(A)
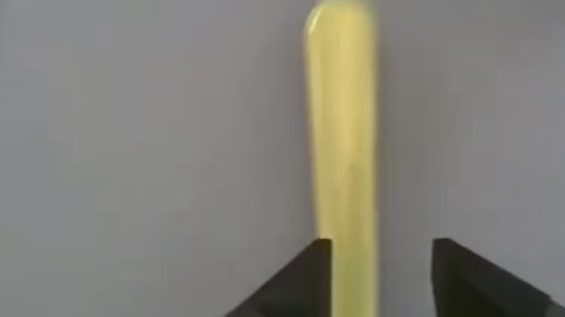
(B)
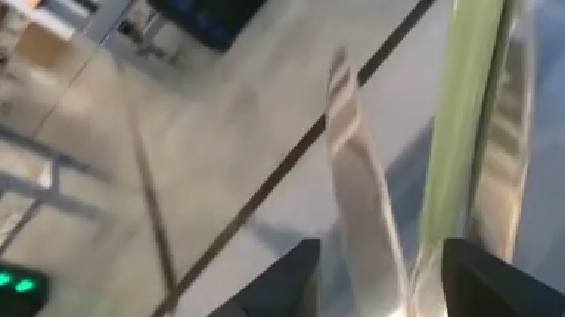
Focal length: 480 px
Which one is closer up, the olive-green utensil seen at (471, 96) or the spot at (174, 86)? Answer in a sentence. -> From the camera's viewpoint, the closer of the olive-green utensil seen at (471, 96) and the spot at (174, 86) is the olive-green utensil seen at (471, 96).
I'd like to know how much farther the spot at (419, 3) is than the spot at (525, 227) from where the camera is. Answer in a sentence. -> The range offset of the spot at (419, 3) beyond the spot at (525, 227) is 142.7 cm.
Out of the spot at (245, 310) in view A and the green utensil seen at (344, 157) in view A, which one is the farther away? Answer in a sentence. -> Comparing the green utensil seen at (344, 157) in view A and the spot at (245, 310) in view A, the more distant object is the green utensil seen at (344, 157) in view A.
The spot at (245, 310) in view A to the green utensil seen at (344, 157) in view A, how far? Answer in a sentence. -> In the real scene, the spot at (245, 310) in view A and the green utensil seen at (344, 157) in view A are separated by 6.3 cm, point to point.
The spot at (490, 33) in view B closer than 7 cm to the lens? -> nope
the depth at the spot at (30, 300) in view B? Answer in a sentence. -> Seen from the camera, the spot at (30, 300) in view B lies at a depth of 268.3 cm.
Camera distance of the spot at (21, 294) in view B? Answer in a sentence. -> By my estimate, the spot at (21, 294) in view B is 265.5 cm from the camera.
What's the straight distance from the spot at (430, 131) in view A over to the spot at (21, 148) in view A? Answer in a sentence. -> The spot at (430, 131) in view A and the spot at (21, 148) in view A are 11.6 cm apart.
